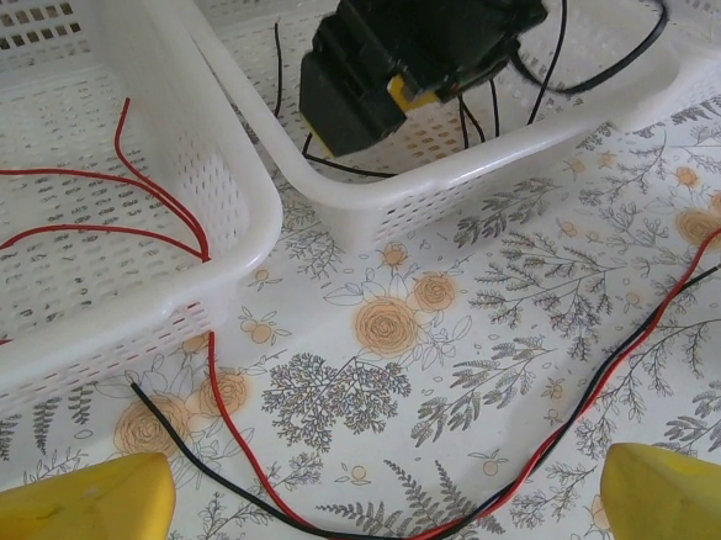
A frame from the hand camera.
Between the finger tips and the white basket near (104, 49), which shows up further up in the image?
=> the white basket near (104, 49)
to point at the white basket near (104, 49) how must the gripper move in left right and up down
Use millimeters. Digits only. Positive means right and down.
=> -227, -84
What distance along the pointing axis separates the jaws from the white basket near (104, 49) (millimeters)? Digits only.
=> 367
